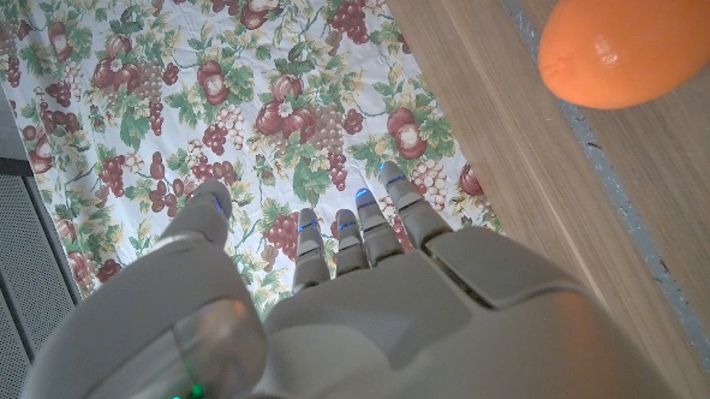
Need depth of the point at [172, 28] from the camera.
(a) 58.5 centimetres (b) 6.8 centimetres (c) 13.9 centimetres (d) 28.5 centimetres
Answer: a
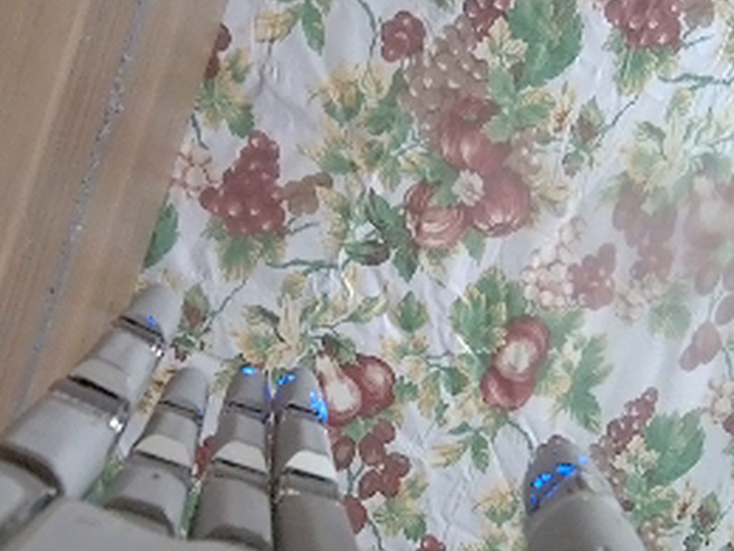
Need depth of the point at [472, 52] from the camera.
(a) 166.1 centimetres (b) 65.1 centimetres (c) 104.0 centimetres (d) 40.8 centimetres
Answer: b
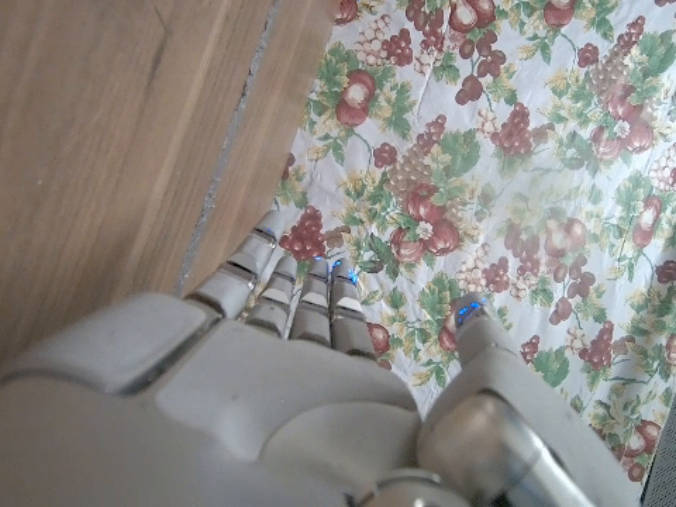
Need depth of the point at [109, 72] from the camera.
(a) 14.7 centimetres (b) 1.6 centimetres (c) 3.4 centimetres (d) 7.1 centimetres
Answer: a
